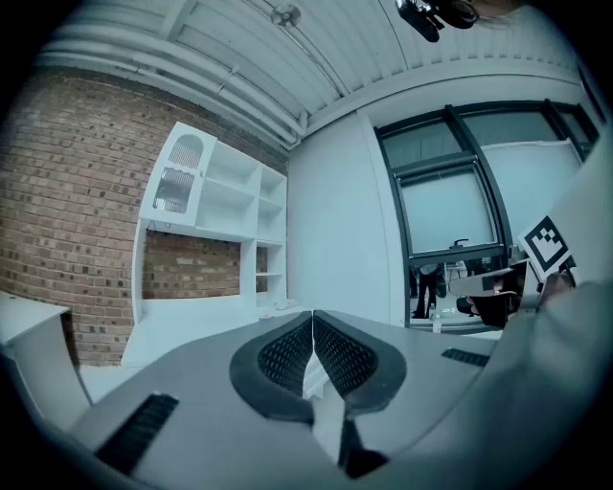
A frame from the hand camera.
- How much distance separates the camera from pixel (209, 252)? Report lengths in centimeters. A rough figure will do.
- The camera sees pixel (209, 252) at a depth of 95 centimeters.
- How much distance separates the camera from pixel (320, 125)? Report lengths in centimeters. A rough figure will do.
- The camera sees pixel (320, 125) at a depth of 143 centimeters.
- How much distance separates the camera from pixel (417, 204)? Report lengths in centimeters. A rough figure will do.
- The camera sees pixel (417, 204) at a depth of 113 centimeters.
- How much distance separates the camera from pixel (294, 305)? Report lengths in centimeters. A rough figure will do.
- The camera sees pixel (294, 305) at a depth of 99 centimeters.
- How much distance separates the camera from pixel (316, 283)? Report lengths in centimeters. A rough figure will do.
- The camera sees pixel (316, 283) at a depth of 130 centimeters.
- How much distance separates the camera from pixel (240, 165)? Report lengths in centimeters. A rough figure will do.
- The camera sees pixel (240, 165) at a depth of 102 centimeters.
